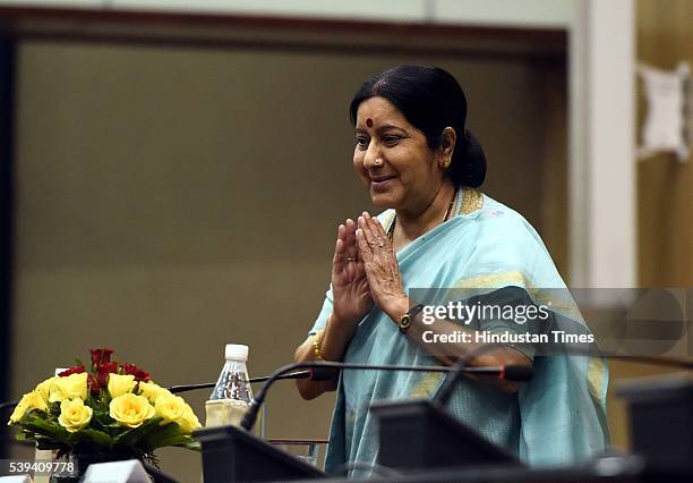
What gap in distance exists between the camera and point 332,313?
16.5ft

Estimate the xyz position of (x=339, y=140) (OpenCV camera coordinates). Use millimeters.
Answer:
(-33, -450, 11984)

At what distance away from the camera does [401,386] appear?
4.73 metres

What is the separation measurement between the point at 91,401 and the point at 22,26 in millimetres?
6941

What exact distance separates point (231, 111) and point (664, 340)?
7.34 m

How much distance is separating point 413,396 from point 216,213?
23.8 feet

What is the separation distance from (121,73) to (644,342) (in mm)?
7362

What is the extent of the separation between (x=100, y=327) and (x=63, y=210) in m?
0.54

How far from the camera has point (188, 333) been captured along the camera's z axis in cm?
1168

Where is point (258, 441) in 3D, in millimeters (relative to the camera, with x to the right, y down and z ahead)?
(-109, 248, 3354)

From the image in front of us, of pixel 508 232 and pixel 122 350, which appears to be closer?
pixel 508 232

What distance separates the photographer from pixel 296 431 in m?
11.4

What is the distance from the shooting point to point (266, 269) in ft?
39.2

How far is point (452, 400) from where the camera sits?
4594 millimetres

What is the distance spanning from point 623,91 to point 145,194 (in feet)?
8.83

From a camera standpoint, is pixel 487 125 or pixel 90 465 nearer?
pixel 90 465

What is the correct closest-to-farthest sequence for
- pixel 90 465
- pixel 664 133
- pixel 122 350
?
pixel 90 465
pixel 664 133
pixel 122 350

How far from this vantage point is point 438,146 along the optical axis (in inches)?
197

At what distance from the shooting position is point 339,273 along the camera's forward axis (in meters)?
5.00

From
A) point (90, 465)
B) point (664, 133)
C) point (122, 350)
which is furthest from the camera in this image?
point (122, 350)

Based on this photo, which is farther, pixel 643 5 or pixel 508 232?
pixel 643 5

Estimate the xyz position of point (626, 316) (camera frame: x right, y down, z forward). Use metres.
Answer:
(0.49, 0.13, 4.68)

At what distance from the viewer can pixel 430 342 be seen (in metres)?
4.57
